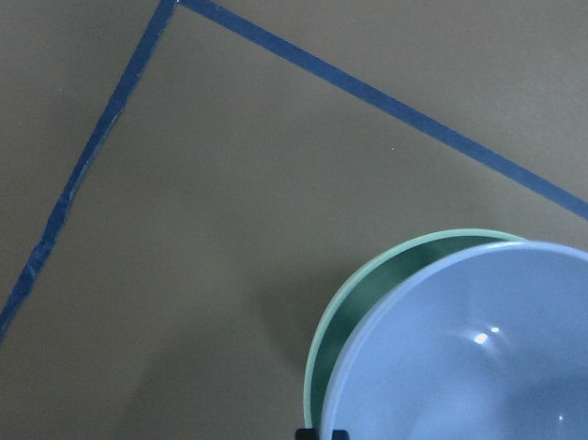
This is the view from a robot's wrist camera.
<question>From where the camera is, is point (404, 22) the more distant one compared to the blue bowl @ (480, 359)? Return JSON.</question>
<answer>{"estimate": true}</answer>
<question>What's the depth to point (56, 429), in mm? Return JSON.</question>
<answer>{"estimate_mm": 253}</answer>
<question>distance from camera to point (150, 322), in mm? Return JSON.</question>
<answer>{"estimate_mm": 256}</answer>
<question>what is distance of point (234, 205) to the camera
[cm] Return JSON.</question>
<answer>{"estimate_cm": 25.7}</answer>
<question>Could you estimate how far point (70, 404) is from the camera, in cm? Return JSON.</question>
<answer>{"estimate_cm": 25.4}</answer>
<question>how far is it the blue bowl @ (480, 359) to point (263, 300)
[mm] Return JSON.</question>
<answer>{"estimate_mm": 121}</answer>
